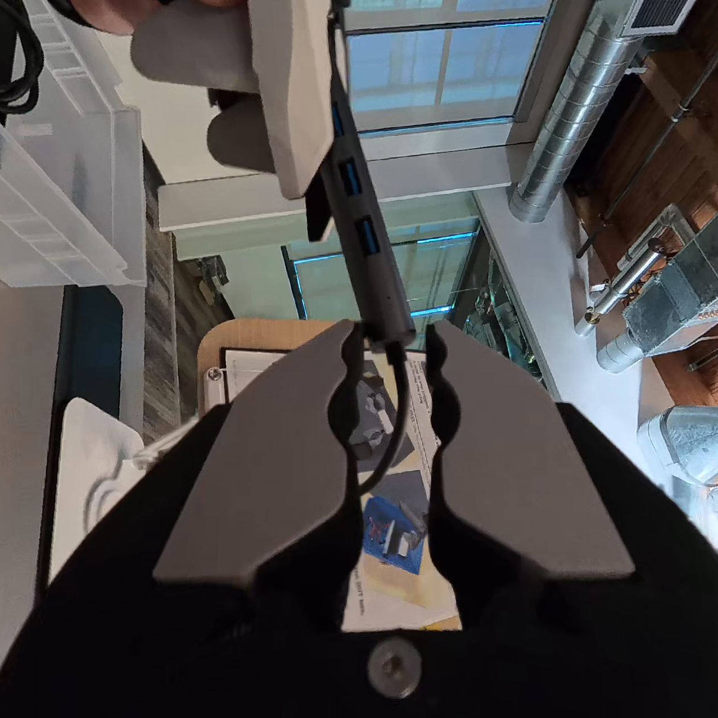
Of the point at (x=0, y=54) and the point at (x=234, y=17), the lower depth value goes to the point at (x=234, y=17).
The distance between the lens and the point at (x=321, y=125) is 14 centimeters.
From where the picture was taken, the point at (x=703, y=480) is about 232 centimeters away.
